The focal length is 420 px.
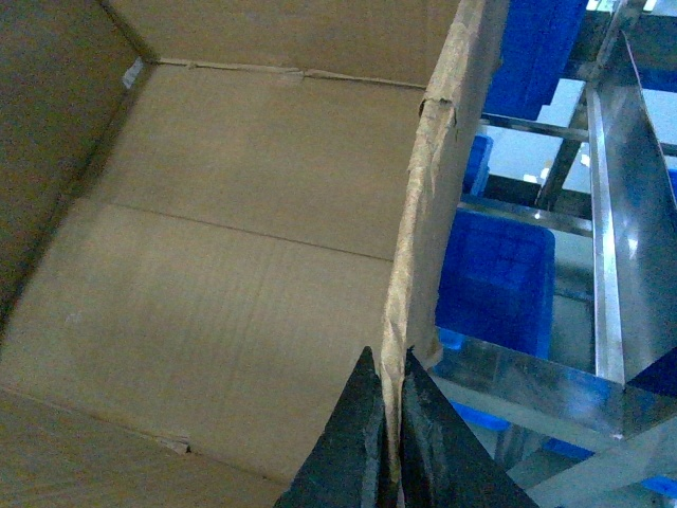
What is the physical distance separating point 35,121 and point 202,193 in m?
0.127

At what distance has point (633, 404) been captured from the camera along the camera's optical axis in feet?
0.905

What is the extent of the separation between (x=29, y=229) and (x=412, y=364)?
0.342 metres

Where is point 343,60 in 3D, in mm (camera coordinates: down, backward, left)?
(-156, -327, 0)

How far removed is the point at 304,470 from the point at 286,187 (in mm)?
271

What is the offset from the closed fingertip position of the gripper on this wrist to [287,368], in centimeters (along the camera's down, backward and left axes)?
(4.4, -16.6, 4.4)

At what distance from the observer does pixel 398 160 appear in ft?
1.028

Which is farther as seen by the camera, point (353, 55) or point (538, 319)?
point (538, 319)

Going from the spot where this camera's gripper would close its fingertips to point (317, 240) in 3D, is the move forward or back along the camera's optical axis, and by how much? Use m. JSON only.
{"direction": "forward", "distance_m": 0.196}

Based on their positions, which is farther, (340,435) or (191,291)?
(191,291)

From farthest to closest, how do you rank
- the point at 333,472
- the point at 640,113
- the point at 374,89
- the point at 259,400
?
the point at 640,113 → the point at 374,89 → the point at 259,400 → the point at 333,472

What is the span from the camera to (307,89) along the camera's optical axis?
1.144 ft

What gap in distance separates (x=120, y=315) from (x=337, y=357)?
6.22 inches

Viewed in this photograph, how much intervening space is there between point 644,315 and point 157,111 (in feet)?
1.449

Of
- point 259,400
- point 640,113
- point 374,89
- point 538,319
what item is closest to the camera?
point 259,400

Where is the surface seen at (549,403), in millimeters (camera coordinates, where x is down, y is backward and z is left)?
(96, -287, -140)

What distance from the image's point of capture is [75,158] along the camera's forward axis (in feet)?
1.119

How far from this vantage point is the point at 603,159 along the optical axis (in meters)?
0.591

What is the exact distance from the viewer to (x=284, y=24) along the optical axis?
0.313 meters

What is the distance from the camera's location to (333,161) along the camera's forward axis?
1.054ft

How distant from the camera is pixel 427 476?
0.067m

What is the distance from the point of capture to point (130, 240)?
1.047ft

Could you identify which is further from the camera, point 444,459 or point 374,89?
point 374,89

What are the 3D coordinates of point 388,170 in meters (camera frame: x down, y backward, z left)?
(-0.067, -0.311, -0.034)

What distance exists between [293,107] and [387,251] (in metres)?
0.149

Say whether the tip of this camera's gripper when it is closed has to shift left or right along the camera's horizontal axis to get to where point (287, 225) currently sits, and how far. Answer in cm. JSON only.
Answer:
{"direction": "left", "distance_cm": 4.9}

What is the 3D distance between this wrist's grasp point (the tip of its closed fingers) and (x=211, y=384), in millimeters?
201
